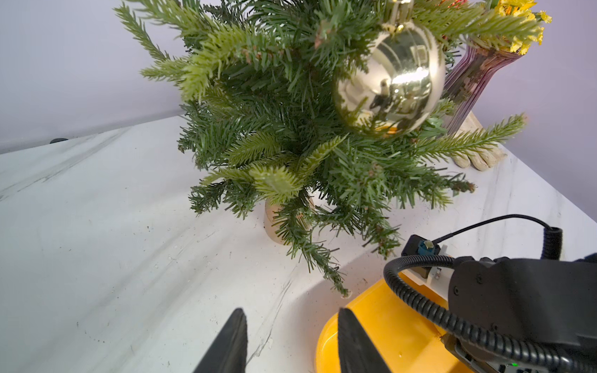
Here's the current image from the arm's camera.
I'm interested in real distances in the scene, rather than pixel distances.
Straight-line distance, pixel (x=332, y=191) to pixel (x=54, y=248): 40.0cm.
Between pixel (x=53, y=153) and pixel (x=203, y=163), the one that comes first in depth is pixel (x=203, y=163).
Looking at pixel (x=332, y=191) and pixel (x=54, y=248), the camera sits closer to pixel (x=332, y=191).
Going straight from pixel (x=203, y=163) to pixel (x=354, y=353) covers 15.7cm.
